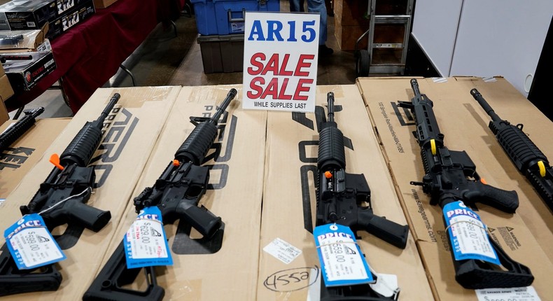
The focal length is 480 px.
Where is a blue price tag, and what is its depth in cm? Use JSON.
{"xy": [467, 234], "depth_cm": 92.5}
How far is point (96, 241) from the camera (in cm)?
102.2
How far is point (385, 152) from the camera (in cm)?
123.4
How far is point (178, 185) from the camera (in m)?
1.104
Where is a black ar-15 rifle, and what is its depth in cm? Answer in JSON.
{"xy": [464, 188], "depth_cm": 105.7}
